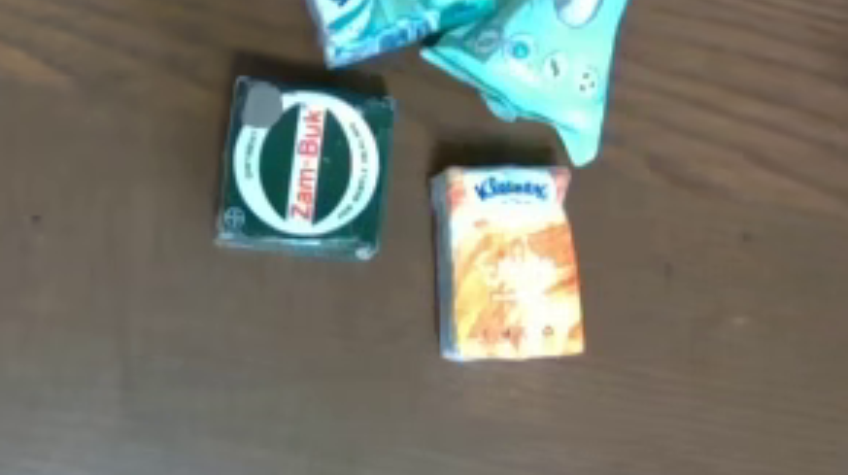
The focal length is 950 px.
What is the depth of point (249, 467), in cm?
37.6
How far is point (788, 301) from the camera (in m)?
0.401
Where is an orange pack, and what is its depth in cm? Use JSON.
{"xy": [505, 237], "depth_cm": 35.7}
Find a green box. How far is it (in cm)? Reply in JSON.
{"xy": [313, 132], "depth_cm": 36.2}
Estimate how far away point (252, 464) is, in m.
0.376
